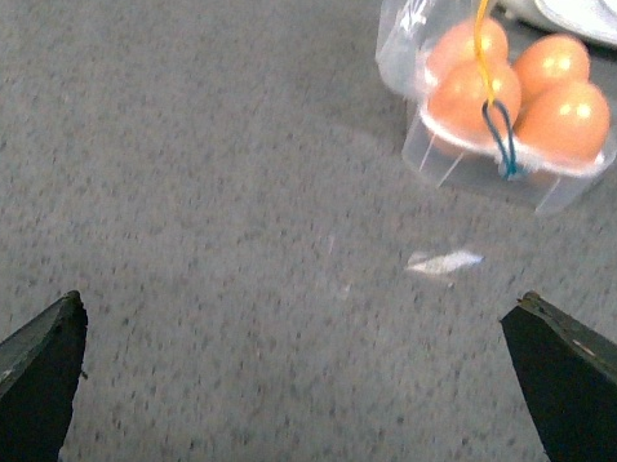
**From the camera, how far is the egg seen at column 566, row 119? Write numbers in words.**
Two hundred forty-four millimetres.

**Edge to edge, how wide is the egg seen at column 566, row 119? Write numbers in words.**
Thirty-nine millimetres.

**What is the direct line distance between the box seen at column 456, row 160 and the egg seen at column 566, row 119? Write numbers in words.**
Fifty-three millimetres.

